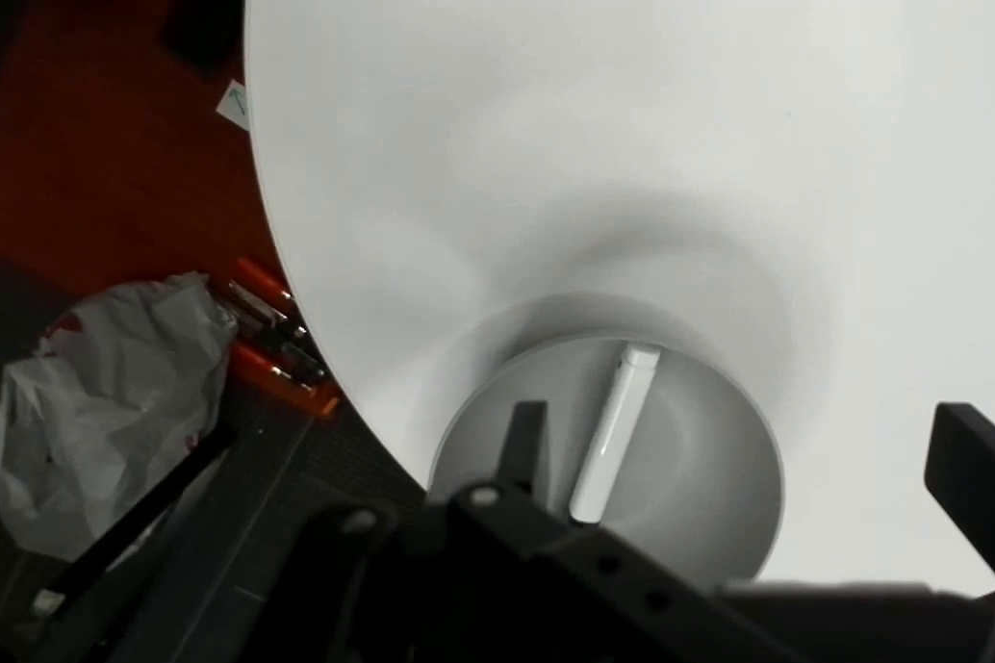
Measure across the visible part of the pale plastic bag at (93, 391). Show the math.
Real size: about 24.2 cm
Opposite edges: (42, 336), (168, 471)
Size in the image = sqrt((168 - 42)^2 + (471 - 336)^2) = 185 px
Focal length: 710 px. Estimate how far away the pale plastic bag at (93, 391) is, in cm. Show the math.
Depth = focal length * real size / size in the image = 710 * 24.2 / 185 = 92.9 cm
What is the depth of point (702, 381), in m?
0.367
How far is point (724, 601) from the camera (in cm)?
9.3
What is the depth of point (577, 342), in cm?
35.0
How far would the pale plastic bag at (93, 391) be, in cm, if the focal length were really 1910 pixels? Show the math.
Depth = focal length * real size / size in the image = 1910 * 24.2 / 185 = 249.8 cm
